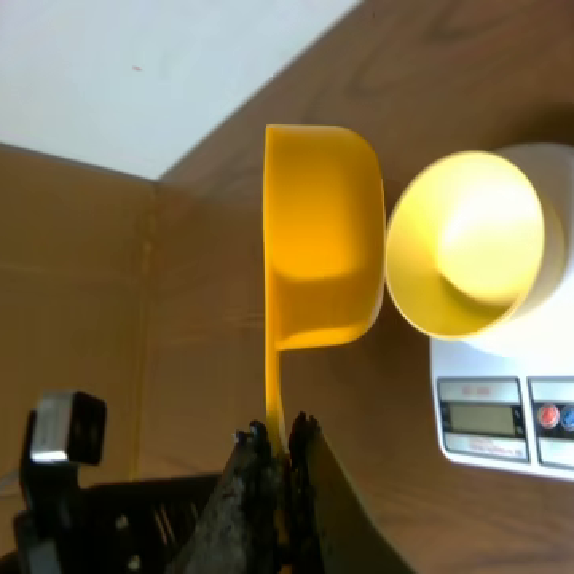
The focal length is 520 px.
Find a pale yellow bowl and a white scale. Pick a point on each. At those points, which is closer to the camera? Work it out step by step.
Pale yellow bowl: at (475, 249), depth ~ 35.7 cm
White scale: at (550, 396), depth ~ 32.5 cm
Compare the depths: 32.5 < 35.7
Closer: white scale
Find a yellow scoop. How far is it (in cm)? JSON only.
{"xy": [324, 212], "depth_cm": 11.4}
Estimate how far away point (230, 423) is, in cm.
69.2
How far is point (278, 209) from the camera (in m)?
0.114
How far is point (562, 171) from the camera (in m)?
0.318
